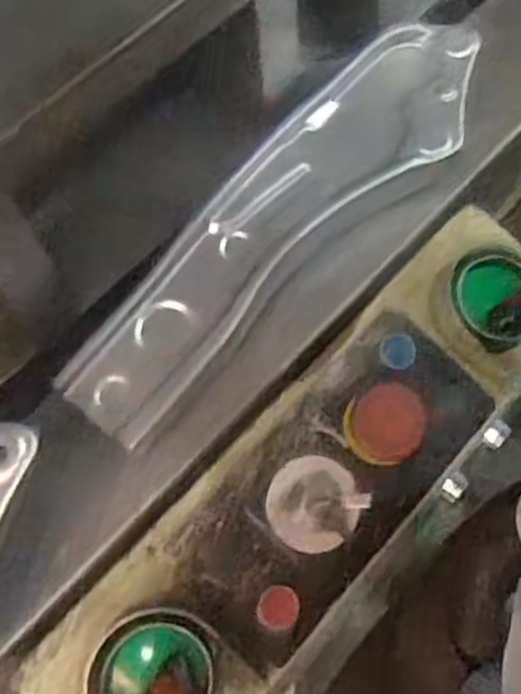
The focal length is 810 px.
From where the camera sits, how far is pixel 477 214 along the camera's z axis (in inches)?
26.94

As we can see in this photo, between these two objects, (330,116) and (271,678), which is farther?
(330,116)

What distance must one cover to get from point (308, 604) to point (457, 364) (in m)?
0.216

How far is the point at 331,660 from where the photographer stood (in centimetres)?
57.9

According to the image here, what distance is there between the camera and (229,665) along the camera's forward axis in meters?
0.573

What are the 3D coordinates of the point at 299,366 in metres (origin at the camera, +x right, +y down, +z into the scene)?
(0.032, 0.015, 0.642)

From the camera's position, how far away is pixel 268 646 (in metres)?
0.582

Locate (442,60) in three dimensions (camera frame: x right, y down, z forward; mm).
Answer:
(152, -240, 657)

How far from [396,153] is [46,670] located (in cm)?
45.2

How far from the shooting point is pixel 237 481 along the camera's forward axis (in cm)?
61.1

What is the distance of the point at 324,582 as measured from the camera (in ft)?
1.951

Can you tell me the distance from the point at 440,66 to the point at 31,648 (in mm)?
542

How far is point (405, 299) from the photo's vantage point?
646 millimetres

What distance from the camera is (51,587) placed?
0.579 meters

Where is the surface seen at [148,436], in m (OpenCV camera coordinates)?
(-0.079, 0.063, 0.587)

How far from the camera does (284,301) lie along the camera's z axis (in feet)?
2.084

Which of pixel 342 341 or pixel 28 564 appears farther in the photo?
pixel 342 341

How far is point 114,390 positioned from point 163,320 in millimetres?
62

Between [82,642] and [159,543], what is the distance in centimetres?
8.1

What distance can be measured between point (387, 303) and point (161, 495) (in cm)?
23.0
